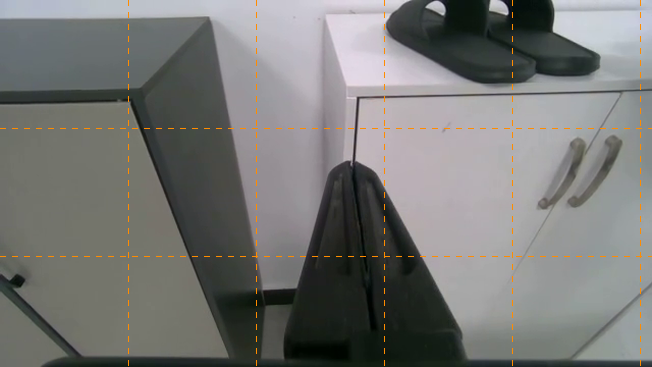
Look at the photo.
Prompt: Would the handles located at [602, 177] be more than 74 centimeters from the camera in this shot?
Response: no

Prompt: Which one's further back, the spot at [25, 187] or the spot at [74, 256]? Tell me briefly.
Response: My answer is the spot at [74, 256].

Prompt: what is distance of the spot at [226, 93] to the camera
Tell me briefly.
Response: I'd estimate 52.4 centimeters.

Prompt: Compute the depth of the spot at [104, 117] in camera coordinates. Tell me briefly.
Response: I'd estimate 27.5 centimeters.

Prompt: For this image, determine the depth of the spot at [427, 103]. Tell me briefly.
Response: Looks like 28.8 centimeters.

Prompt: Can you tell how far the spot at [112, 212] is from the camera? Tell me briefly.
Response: The camera is 34.5 centimeters from the spot at [112, 212].

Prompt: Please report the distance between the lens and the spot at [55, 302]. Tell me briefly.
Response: It's roughly 44.6 centimeters from the lens.

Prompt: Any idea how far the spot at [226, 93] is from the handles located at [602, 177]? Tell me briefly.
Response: Close to 49.4 centimeters.

